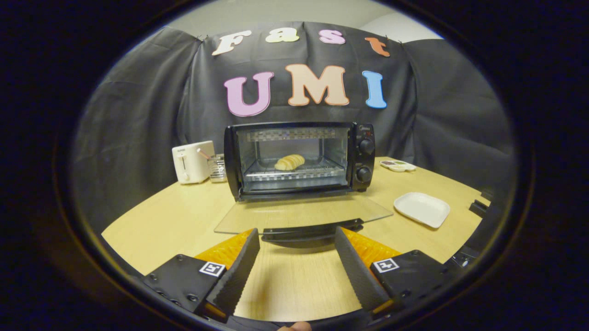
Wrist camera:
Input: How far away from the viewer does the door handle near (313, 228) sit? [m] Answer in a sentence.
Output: The camera sees the door handle near (313, 228) at a depth of 0.198 m.
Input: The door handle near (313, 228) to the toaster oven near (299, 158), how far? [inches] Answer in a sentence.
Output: The 3D distance between the door handle near (313, 228) and the toaster oven near (299, 158) comes to 9.0 in.
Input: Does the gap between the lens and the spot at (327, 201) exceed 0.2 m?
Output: Yes
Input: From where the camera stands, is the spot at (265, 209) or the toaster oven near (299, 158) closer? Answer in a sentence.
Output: Looking at the spot at (265, 209) and the toaster oven near (299, 158), the camera sits closer to the spot at (265, 209).
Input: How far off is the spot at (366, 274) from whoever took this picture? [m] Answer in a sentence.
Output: The camera sees the spot at (366, 274) at a depth of 0.059 m.
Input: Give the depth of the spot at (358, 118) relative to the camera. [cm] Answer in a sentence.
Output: The spot at (358, 118) appears at a camera distance of 78.2 cm.
